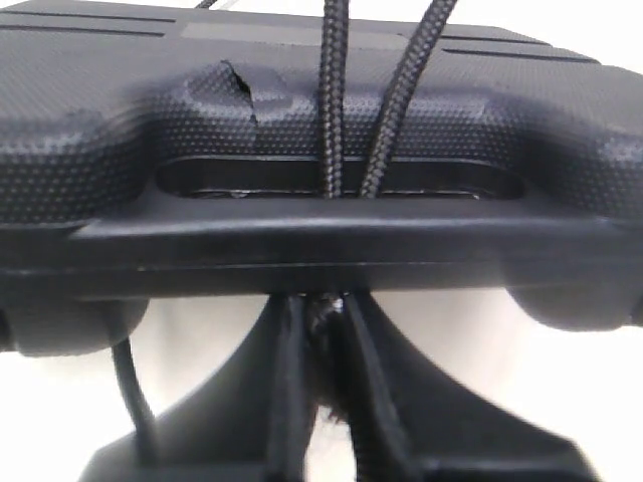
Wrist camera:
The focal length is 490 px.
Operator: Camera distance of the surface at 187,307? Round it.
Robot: Approx. 26 cm.
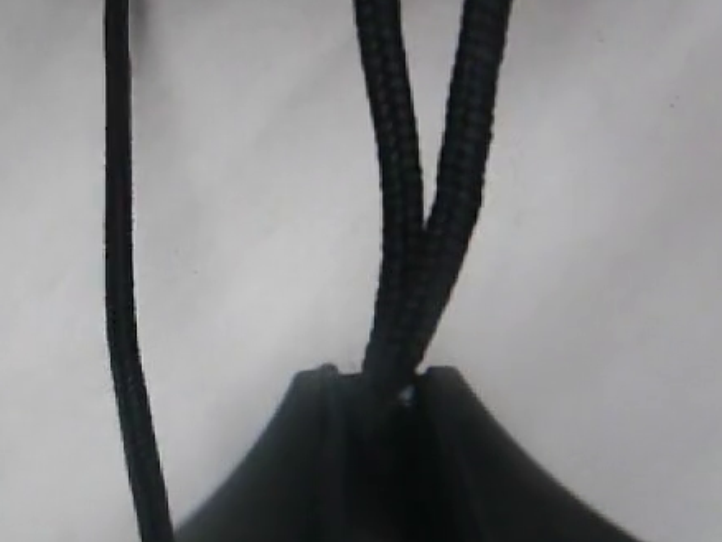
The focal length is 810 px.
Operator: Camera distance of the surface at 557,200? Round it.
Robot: Approx. 27 cm.
